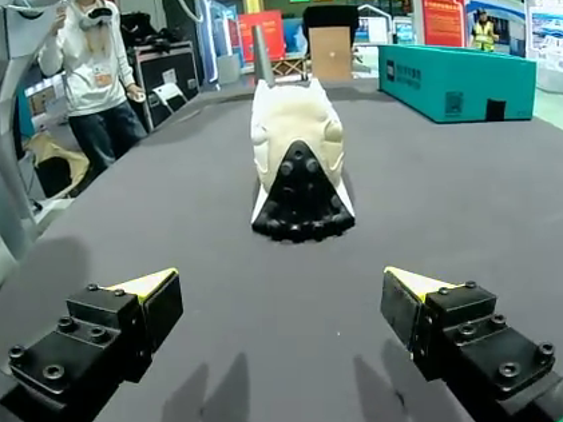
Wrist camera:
Looking through the camera, the shoe @ (301, 166) is about 209 mm away.
Measured from the camera, the closer of the surface at (376, 297) and the surface at (191, 354) is the surface at (191, 354).
As for the surface at (448, 60) and the surface at (130, 223), the farther away is the surface at (448, 60).
Relative to the camera, the surface at (213, 203) is deeper than the surface at (162, 393) by 180 mm.
The surface at (330, 331) sits 167 mm from the camera.
In the real scene, the surface at (448, 60) and the shoe @ (301, 166) are separated by 408 mm, point to point.
